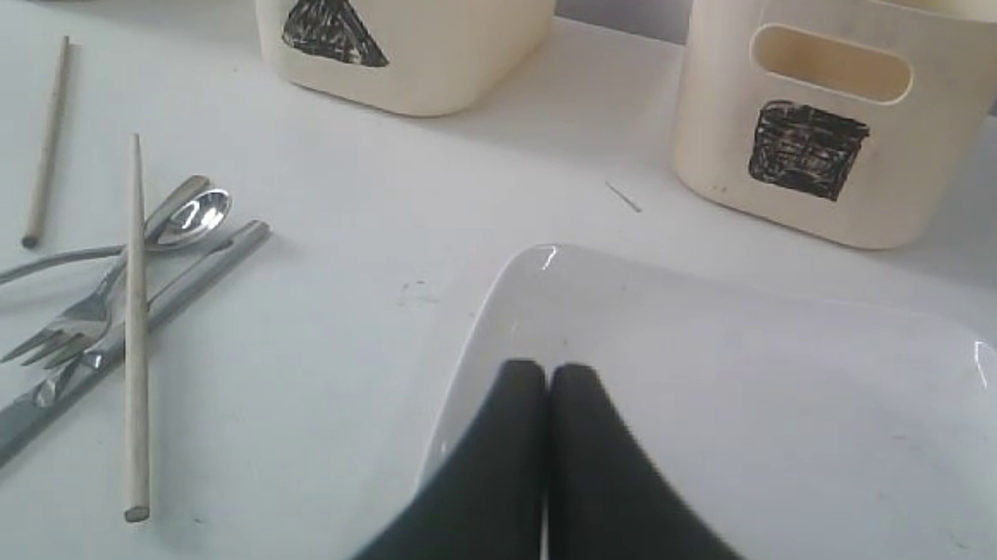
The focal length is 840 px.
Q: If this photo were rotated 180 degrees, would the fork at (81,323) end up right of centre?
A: yes
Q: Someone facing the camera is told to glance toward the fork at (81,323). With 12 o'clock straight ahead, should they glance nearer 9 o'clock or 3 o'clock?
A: 3 o'clock
